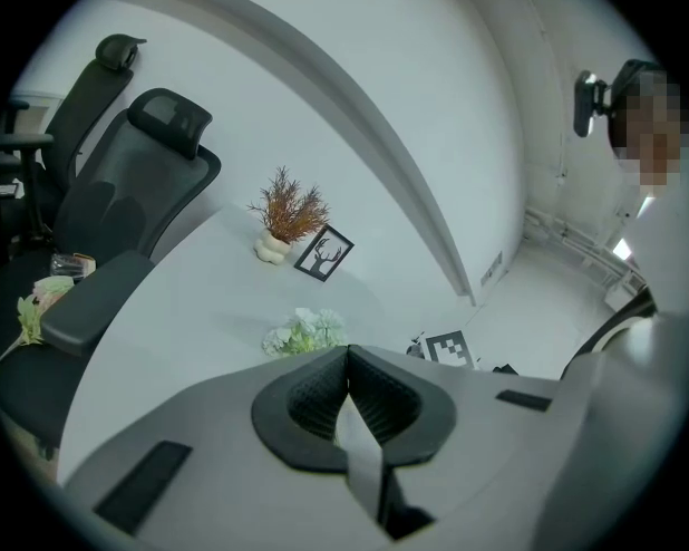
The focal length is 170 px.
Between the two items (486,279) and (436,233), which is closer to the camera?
(436,233)

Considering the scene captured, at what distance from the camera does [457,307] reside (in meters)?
2.334

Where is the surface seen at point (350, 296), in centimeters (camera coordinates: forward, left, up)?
(77.7, -2.8, -9.6)

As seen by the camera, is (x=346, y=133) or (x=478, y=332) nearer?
(x=346, y=133)

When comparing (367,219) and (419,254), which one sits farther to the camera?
(419,254)

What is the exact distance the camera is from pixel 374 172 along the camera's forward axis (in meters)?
0.813

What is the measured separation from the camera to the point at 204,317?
21.0 cm

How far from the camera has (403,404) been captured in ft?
0.207

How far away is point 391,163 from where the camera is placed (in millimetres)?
811

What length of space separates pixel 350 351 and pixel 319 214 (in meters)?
0.485

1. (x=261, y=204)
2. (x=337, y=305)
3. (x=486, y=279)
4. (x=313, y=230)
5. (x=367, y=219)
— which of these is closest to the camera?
(x=313, y=230)

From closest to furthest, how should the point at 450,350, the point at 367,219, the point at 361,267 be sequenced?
the point at 450,350
the point at 367,219
the point at 361,267

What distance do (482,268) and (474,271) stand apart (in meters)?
0.208

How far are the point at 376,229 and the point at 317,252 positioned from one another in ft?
1.795

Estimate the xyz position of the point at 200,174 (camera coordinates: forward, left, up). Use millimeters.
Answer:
(400, 482, 329)

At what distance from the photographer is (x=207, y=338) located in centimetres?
19.1

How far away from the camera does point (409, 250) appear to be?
4.077ft

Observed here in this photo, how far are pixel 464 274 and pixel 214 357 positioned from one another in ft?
6.893

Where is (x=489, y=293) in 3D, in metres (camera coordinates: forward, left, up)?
(2.329, -2.472, -0.341)

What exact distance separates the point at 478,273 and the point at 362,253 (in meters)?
1.671

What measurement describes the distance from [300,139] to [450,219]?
105.9cm

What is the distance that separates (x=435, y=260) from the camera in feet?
4.759

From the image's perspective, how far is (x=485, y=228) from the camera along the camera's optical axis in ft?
4.282
